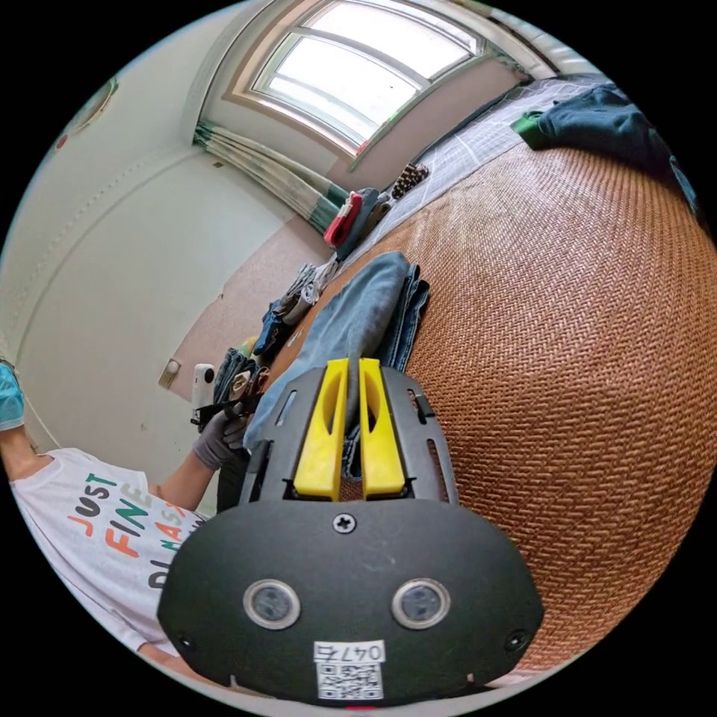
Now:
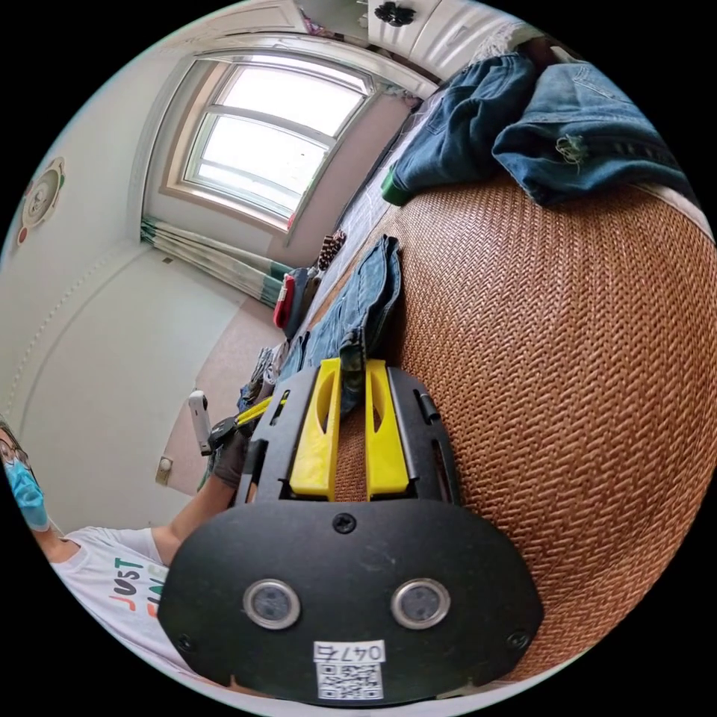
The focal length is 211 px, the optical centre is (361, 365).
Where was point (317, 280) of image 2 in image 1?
[387, 207]
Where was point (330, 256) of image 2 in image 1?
[407, 186]
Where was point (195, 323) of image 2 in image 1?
[235, 230]
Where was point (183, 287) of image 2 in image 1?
[229, 193]
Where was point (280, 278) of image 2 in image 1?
[337, 201]
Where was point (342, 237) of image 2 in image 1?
[426, 170]
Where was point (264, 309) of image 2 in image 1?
[310, 230]
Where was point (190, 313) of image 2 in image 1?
[231, 219]
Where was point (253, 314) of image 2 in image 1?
[297, 233]
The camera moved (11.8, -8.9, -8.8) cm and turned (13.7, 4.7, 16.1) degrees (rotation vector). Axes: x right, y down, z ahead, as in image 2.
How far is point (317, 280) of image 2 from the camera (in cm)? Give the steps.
Same point in image 1: (387, 207)
Lens distortion: too large to triangulate
Estimated depth: about 127.1 cm
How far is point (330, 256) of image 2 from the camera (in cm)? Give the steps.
Same point in image 1: (407, 186)
Lens distortion: too large to triangulate
Estimated depth: about 121.8 cm
